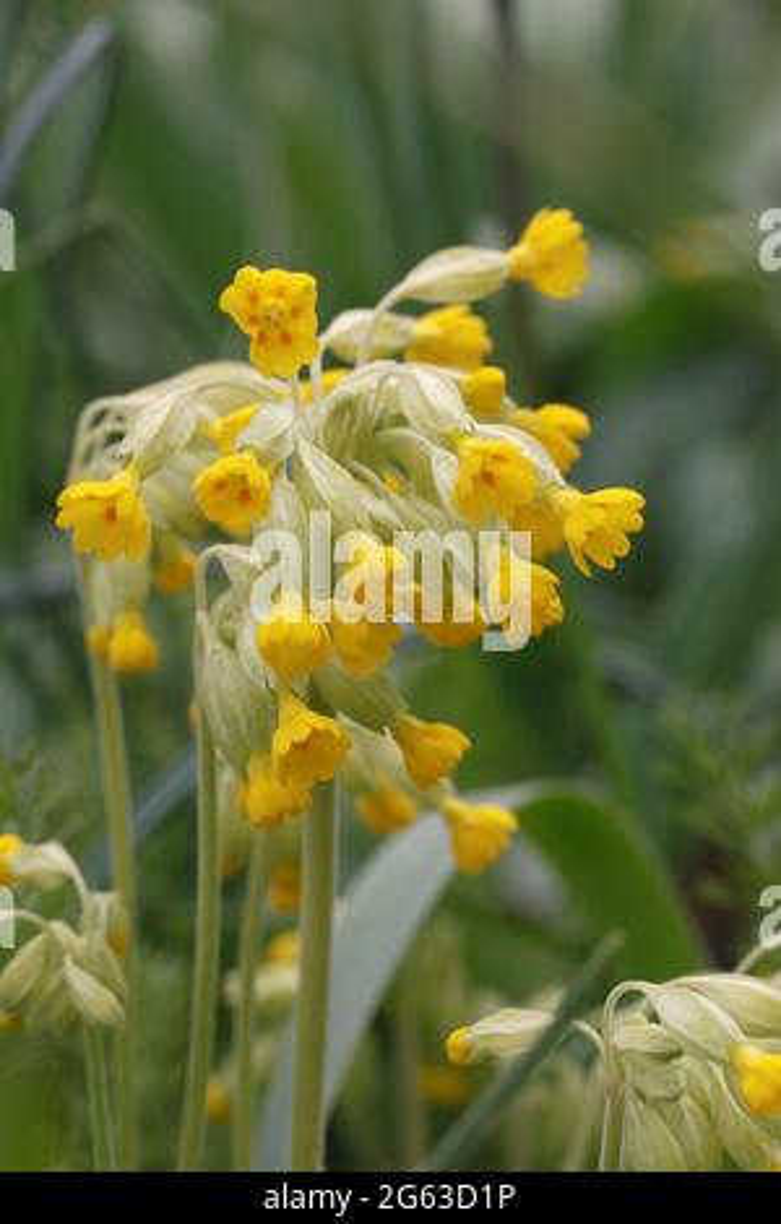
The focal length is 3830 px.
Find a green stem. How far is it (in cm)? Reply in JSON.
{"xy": [123, 889], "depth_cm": 47.5}
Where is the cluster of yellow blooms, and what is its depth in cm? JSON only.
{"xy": [376, 490], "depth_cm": 44.6}
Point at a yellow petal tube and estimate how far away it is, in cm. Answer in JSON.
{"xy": [274, 316], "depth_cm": 43.4}
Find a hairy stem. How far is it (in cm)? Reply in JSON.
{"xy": [313, 985], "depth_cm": 45.4}
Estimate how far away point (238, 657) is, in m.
0.442
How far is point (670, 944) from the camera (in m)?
0.565
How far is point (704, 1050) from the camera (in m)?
0.427
